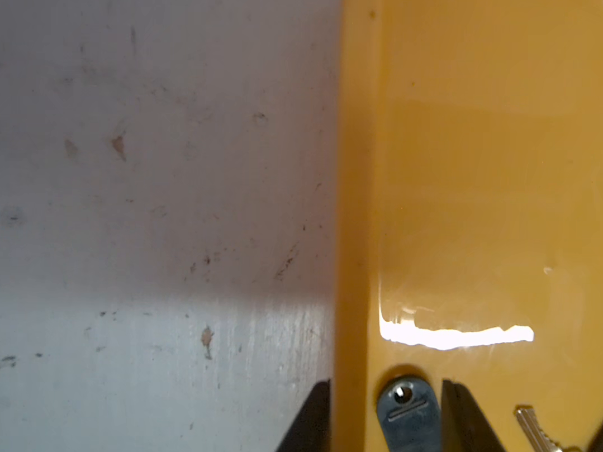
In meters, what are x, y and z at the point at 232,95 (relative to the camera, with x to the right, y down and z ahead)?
(-0.019, -0.036, 0.114)

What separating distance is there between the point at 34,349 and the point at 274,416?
0.248ft

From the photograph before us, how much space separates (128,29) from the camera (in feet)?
0.365

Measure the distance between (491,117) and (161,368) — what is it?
132 millimetres

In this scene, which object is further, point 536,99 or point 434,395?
point 434,395

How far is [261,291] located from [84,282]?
0.051m

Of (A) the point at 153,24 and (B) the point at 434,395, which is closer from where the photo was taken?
(A) the point at 153,24

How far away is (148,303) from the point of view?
133 mm

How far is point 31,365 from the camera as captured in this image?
139mm

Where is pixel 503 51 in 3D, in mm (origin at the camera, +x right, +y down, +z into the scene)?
(63, -52, 104)

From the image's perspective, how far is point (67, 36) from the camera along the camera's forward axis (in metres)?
0.113

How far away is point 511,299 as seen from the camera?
12.7cm

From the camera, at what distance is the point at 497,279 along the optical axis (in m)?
0.126

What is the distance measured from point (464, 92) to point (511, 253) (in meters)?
0.056

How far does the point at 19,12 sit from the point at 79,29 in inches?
0.54

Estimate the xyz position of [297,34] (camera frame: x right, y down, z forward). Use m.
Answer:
(-0.001, -0.053, 0.108)

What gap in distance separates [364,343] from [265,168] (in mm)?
71

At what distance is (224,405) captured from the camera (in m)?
0.142

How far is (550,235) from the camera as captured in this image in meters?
0.120

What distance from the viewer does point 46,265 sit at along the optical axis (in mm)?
131
